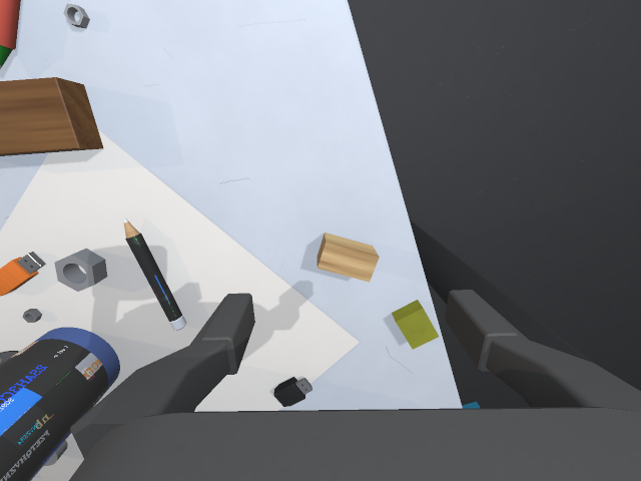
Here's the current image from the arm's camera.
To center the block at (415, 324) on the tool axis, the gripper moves 3 in right and 3 in down.
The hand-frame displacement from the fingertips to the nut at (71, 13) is 6 in left, 5 in up and 4 in forward.
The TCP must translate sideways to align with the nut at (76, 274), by 8 in left.
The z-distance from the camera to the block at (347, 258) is 8 in.
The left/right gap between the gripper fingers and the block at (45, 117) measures 7 in left.
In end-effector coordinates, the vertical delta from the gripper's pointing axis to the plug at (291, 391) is 6 in down.
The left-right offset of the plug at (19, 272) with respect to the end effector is 9 in left.
